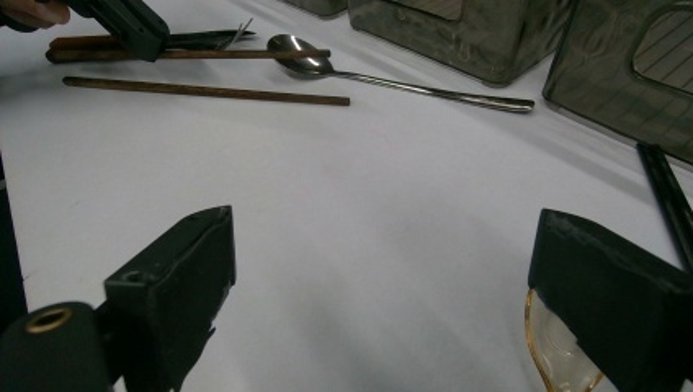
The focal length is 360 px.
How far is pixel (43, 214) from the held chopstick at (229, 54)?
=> approx 16 centimetres
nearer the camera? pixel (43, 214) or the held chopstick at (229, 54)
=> Pixel (43, 214), I think.
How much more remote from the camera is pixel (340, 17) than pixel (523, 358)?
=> Approximately 19 centimetres.
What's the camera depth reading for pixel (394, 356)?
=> 13 centimetres or so.
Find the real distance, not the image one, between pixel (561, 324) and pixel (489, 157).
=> Roughly 9 centimetres in a straight line.
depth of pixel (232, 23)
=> Pixel (232, 23) sits about 34 centimetres away.
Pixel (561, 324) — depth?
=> Roughly 13 centimetres.
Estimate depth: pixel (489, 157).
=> I'd say 18 centimetres.
